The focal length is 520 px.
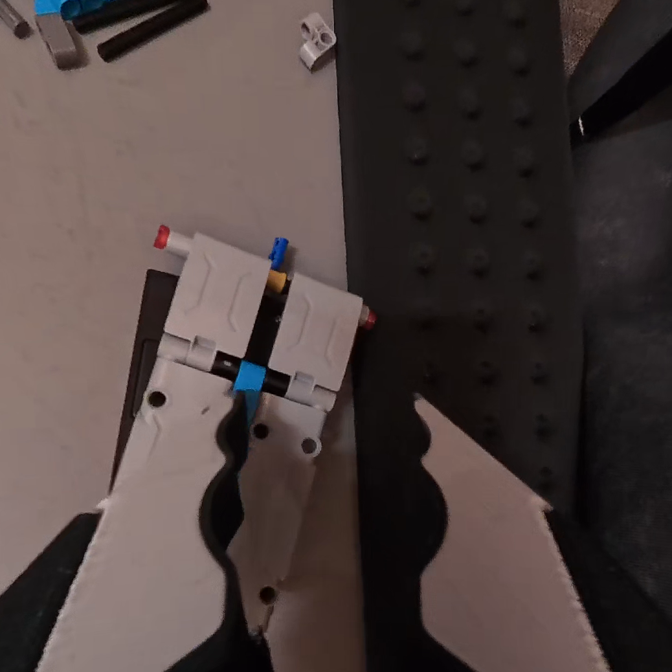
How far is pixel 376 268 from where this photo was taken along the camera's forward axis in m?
0.209

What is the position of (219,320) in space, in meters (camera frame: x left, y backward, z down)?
(0.035, -0.160, -0.003)

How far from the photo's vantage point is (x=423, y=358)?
8.00 inches

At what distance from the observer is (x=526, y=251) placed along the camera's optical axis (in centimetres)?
22.6

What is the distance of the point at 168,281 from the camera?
18.7 centimetres

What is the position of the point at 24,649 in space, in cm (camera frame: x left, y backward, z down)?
(4.1, -6.1, 4.1)

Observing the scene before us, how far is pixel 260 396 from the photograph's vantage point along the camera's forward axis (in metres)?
0.160

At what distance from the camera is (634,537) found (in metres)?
0.194

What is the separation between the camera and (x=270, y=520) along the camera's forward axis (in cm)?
15.9

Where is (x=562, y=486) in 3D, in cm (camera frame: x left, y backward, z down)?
(-9.2, -20.5, 6.2)

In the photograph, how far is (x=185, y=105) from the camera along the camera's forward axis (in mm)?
216

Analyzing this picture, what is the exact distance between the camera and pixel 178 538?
0.265 feet
